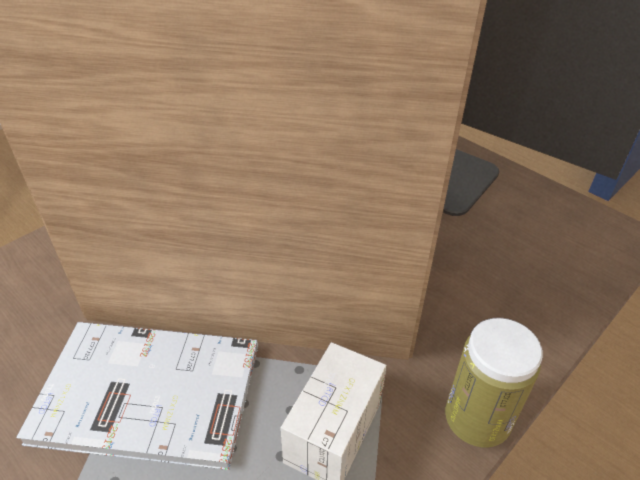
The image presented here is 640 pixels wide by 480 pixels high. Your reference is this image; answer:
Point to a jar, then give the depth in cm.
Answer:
(493, 381), 56.3 cm

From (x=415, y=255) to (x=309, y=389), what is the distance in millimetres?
182

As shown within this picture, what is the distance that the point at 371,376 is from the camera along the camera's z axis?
2.040ft

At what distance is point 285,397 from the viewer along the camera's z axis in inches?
27.26

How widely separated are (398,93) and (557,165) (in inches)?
93.67

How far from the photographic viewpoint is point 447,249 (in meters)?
0.883

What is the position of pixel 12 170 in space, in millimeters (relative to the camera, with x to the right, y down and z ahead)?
(-1374, -310, 2548)

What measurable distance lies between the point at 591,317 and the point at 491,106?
342 mm

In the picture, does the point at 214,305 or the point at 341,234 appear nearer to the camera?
the point at 341,234

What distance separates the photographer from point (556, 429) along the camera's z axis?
1.668m

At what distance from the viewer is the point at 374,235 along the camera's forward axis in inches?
23.41

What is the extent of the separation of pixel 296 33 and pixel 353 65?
53mm

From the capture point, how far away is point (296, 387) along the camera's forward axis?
70.3 cm

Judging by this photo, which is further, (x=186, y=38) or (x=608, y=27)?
(x=608, y=27)

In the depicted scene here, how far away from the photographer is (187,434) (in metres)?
0.637

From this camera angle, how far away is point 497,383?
1.844ft

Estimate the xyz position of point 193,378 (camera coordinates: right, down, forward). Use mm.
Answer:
(-153, 167, 689)

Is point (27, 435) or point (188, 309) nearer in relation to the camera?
point (27, 435)
